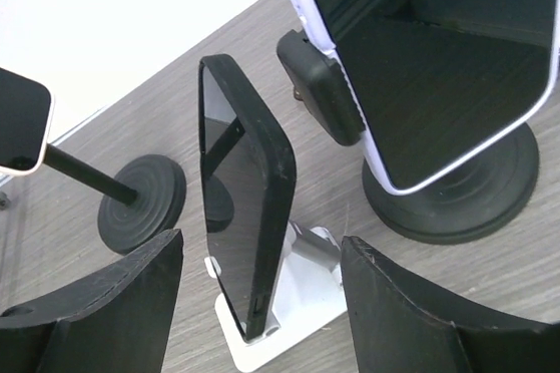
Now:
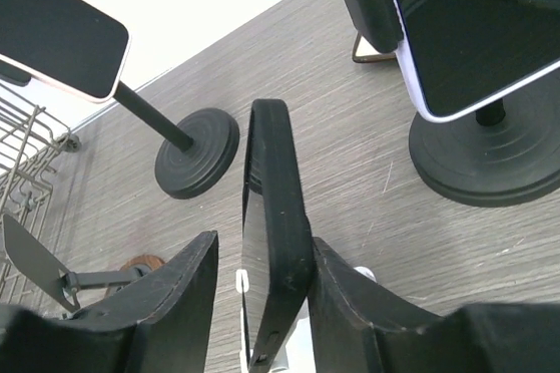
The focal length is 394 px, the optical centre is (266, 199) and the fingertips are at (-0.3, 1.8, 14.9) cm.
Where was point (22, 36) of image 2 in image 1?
out of view
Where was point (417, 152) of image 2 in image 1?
[373, 194]
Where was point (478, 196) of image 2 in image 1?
[440, 236]
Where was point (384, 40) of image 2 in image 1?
[347, 135]
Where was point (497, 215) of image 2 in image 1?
[459, 252]
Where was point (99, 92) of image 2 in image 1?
[25, 165]
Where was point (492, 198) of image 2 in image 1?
[453, 237]
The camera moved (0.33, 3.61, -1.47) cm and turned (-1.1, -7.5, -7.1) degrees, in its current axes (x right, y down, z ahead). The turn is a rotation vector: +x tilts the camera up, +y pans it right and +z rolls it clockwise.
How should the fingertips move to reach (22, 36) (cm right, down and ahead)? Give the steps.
Match in image 1: out of view, so can't triangulate
Estimated depth ≈ 28.0 cm
Right of the camera ≈ -17.6 cm
Down from the camera ≈ -11.7 cm
Offset = (right, down, depth) - fingertips = (-17.6, -11.7, 28.0) - (-0.3, 1.8, 14.9) = (-17.3, -13.5, 13.1) cm
If I closed now, would that point be between the fingertips? no
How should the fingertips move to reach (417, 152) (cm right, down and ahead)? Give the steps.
Match in image 1: (373, 194)
Lens distortion: small
Corrected for the turn = (373, 194) rotated by (1.1, 7.5, 7.1) degrees = (431, 203)
Parallax in y = 203 - 152 = 51 px
Pixels from centre = 203 - 199 = 4 px
Depth = (focal length × move down - pixels from centre × move ahead) / parallax = (394 × 3.61 - 4 × (-1.47)) / 51 = (1422.34 - (-5.88)) / 51 = 1428.22 / 51 = 28.0 cm
Right of the camera = (x - centre x) × depth / focal length = (417 - 266) × 28.0 / 394 = 10.7 cm
Down from the camera = (y - centre y) × depth / focal length = (152 - 199) × 28.0 / 394 = -3.3 cm
Offset = (right, down, depth) - fingertips = (10.7, -3.3, 28.0) - (-0.3, 1.8, 14.9) = (11.0, -5.1, 13.1) cm
If I closed now, would that point be between the fingertips? no
